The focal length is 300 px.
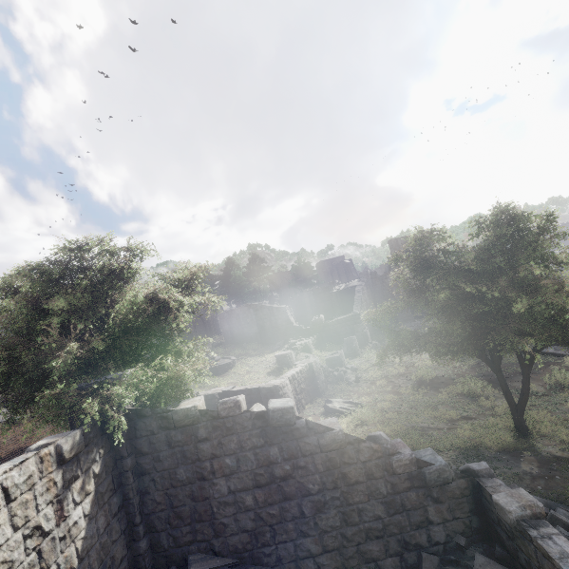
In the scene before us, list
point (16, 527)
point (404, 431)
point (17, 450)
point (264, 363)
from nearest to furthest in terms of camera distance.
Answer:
point (16, 527)
point (404, 431)
point (17, 450)
point (264, 363)

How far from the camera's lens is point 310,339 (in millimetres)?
33491

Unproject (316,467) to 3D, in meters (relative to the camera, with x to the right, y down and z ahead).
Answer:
(0.83, 4.75, 7.76)

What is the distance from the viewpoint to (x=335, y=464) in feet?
25.5

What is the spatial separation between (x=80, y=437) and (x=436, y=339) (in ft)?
42.4

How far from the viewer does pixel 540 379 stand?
57.5 ft

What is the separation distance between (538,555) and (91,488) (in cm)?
931

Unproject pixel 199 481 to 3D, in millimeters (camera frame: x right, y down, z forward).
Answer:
(-2206, 5096, 7697)

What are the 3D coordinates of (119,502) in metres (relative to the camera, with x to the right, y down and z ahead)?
(-4.03, 5.34, 7.22)

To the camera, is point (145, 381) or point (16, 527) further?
point (145, 381)

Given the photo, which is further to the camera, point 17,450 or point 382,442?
point 17,450

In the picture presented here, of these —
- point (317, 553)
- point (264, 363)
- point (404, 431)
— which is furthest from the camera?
point (264, 363)

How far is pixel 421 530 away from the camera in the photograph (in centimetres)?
767

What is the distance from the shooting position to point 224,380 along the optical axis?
2736 cm

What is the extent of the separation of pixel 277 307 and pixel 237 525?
32953mm

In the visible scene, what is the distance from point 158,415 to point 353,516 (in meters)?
5.64

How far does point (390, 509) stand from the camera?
303 inches

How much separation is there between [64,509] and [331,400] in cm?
1517

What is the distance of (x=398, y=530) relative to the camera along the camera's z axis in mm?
7654

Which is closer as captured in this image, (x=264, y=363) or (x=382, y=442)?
(x=382, y=442)

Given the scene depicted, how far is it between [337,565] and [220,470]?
12.2 ft

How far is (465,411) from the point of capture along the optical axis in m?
16.1

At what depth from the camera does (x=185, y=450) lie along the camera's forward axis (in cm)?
778
